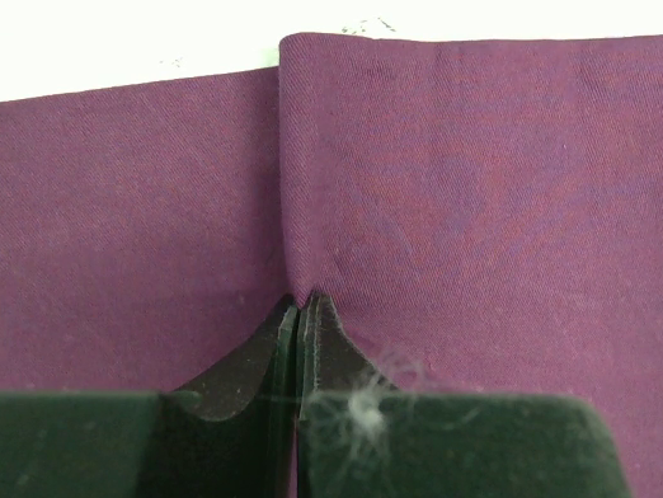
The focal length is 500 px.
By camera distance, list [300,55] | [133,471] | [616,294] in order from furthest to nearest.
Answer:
[616,294], [300,55], [133,471]

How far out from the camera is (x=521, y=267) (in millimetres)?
144

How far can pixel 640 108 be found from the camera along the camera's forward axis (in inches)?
5.64

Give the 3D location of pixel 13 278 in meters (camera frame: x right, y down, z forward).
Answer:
(-0.085, 0.008, 0.131)

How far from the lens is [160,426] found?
3.3 centimetres

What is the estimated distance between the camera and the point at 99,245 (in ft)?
0.436

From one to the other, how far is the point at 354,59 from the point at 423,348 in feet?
0.273

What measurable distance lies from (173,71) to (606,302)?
14.1cm

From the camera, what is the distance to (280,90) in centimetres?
12.9

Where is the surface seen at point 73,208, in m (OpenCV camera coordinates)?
(-0.069, -0.011, 0.131)

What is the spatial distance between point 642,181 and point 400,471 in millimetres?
148

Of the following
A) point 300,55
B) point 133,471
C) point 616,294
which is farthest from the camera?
point 616,294

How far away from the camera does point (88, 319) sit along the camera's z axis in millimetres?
134

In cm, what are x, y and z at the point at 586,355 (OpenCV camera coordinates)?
(7.7, 3.2, 15.0)

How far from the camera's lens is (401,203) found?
138 millimetres

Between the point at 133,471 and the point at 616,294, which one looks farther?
the point at 616,294

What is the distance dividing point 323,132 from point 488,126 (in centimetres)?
4.6

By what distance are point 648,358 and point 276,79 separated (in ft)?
0.457

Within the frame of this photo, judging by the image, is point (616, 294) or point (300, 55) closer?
point (300, 55)

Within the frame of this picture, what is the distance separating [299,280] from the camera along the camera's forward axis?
134 mm

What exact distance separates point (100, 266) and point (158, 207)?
0.87 inches

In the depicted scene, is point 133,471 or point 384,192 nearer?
point 133,471

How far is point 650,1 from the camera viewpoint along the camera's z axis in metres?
0.144
